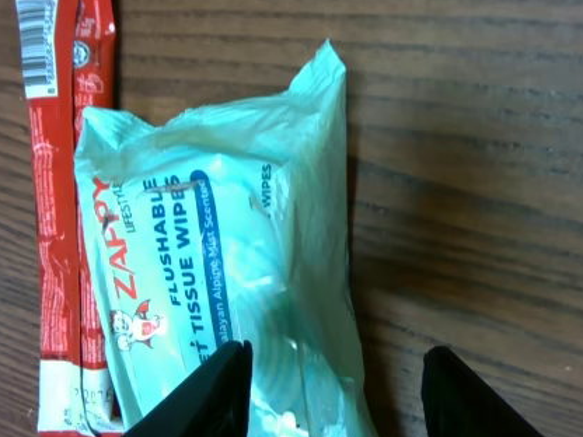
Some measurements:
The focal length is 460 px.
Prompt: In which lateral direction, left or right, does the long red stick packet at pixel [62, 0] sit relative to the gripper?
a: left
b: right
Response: a

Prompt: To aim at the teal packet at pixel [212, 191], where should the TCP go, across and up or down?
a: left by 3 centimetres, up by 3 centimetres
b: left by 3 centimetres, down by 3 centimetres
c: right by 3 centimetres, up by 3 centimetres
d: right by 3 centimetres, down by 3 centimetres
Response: a

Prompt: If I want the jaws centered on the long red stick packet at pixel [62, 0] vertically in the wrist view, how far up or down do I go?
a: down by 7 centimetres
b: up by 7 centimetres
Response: b

